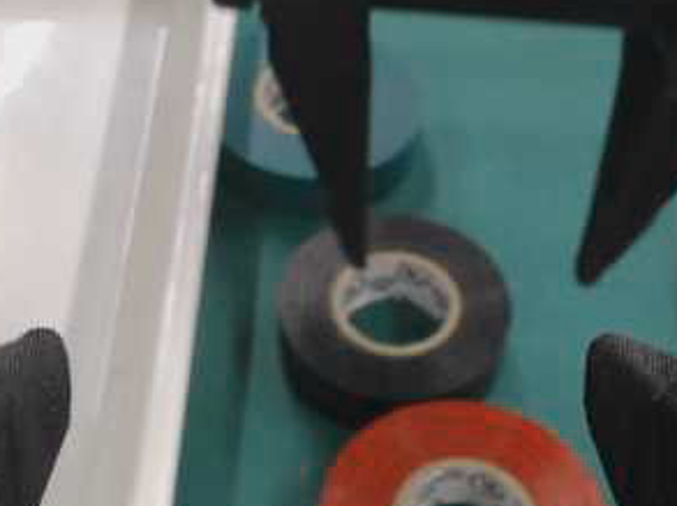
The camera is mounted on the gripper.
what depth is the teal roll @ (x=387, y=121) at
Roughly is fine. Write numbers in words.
Four hundred sixty-four millimetres.
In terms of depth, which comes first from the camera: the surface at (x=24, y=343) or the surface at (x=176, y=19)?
The surface at (x=24, y=343).
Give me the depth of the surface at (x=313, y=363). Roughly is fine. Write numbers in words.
Four hundred one millimetres.
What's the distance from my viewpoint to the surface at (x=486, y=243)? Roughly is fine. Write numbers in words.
Four hundred fifty-six millimetres.
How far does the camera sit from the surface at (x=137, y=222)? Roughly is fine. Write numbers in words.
Four hundred fifty millimetres.
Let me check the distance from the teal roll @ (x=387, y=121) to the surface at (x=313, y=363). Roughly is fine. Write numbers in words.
Ninety-eight millimetres.
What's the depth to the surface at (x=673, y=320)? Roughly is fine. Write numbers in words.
Four hundred forty-one millimetres.
